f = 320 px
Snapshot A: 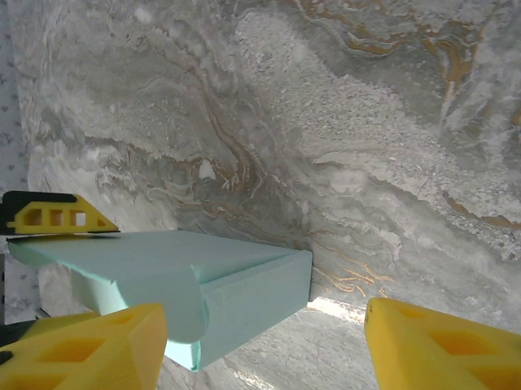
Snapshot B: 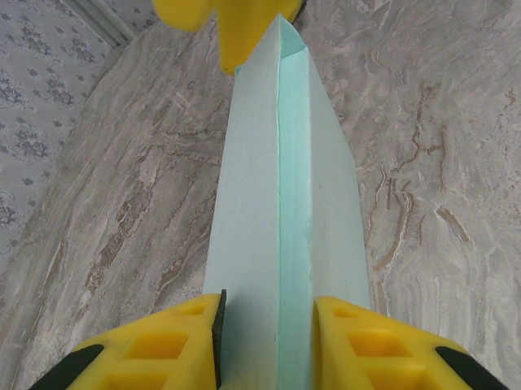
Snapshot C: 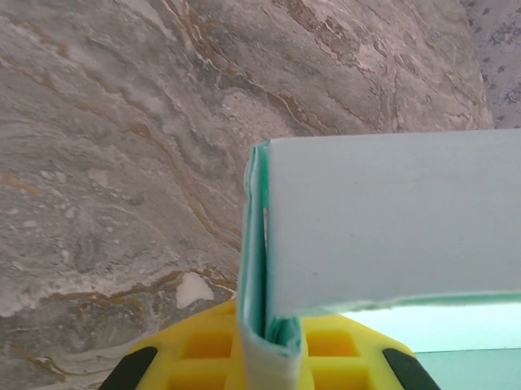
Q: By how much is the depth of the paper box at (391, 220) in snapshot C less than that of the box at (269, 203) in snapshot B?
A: 34 millimeters
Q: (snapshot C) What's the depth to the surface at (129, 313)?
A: roughly 152 millimeters
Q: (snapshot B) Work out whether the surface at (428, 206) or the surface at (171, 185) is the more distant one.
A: the surface at (171, 185)
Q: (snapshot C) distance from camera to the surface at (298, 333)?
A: roughly 60 millimeters
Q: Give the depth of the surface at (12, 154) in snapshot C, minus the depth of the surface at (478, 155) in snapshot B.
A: -51 millimeters
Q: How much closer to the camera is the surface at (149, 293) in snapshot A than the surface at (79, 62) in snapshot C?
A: 34 millimeters
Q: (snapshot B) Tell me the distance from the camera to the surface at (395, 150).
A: roughly 216 millimeters
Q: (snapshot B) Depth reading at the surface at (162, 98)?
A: roughly 419 millimeters
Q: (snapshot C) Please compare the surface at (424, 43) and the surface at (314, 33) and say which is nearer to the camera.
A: the surface at (314, 33)
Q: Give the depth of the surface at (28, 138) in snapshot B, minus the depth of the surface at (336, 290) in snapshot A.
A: 268 millimeters
